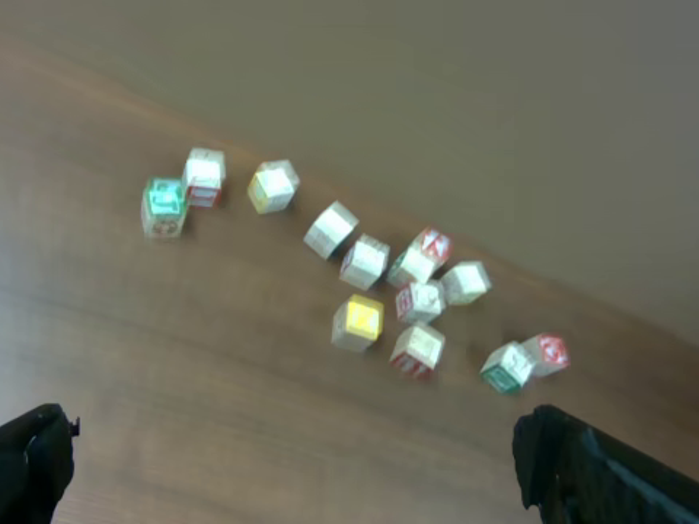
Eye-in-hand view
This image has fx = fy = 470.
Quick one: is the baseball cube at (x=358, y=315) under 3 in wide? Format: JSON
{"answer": true}
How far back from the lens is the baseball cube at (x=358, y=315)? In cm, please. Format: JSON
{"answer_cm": 39.5}
